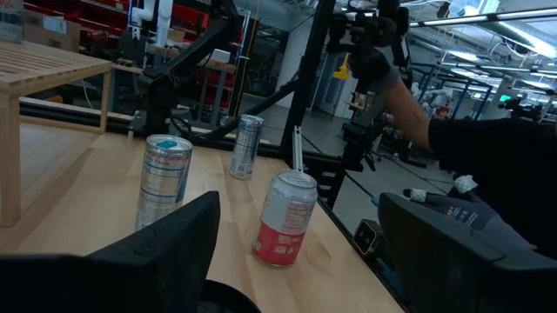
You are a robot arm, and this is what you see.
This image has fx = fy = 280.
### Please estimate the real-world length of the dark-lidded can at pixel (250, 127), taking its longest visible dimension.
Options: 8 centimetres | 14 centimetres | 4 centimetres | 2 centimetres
14 centimetres

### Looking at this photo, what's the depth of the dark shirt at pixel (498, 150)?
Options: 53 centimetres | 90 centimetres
53 centimetres

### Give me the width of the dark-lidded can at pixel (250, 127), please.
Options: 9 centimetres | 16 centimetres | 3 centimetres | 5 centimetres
5 centimetres

